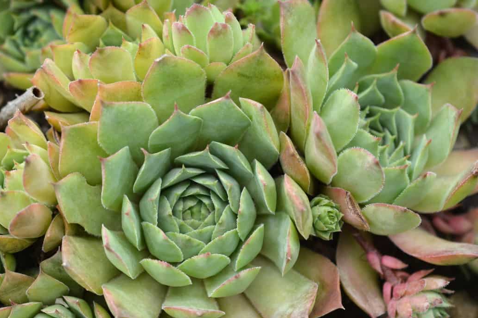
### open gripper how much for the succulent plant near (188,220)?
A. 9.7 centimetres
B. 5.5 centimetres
A

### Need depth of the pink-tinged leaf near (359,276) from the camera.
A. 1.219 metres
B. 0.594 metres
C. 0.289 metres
C

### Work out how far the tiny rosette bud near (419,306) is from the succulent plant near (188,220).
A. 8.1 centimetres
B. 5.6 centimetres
A

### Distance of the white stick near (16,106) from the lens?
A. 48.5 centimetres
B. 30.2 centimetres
B

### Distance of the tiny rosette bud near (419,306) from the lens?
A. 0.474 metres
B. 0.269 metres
B

